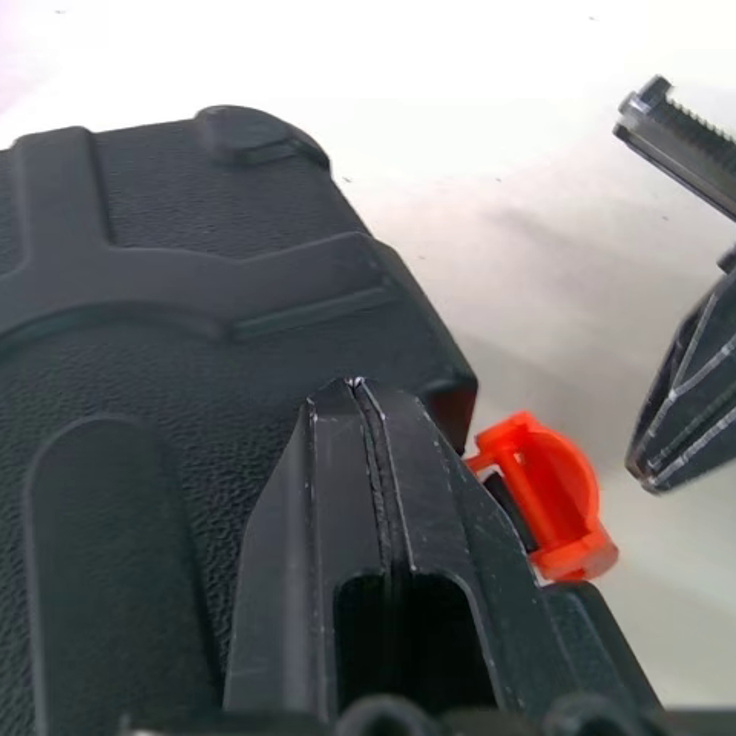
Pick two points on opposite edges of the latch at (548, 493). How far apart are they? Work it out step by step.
True span: about 3.2 cm
Edges: (501, 422), (600, 573)
Span in pixels = sqrt((600 - 501)^2 + (573 - 422)^2) = 181 px
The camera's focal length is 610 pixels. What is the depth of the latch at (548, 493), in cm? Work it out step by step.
Depth = focal length * true span / span in pixels = 610 * 3.2 / 181 = 10.8 cm
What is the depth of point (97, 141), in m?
0.139
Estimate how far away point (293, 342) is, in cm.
10.7
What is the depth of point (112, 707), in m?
0.070
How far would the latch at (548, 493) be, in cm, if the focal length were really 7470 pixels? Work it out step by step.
Depth = focal length * true span / span in pixels = 7470 * 3.2 / 181 = 132.1 cm
